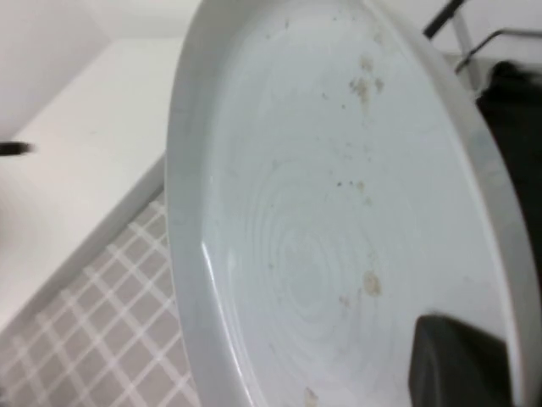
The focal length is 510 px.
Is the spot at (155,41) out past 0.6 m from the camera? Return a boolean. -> true
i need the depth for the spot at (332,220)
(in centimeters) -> Maybe 16.3 cm.
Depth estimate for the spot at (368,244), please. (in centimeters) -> Approximately 14.5 cm.
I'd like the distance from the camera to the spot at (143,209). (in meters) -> About 0.689 m from the camera.
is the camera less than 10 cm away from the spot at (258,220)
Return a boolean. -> false
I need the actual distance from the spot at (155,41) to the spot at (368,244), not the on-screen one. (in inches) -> The distance is about 36.2 in.
